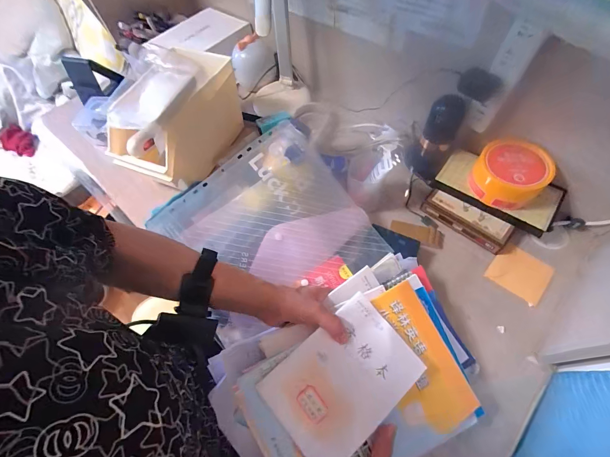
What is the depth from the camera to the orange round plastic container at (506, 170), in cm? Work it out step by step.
Edges: (468, 175), (555, 175)
Physical span parallel to the image plane ≈ 15.1 cm
Apparent span = 555 − 468 = 87 px
Focal length ≈ 290 px
Depth = focal length × physical span / apparent span = 290 × 15.1 / 87 = 50.3 cm
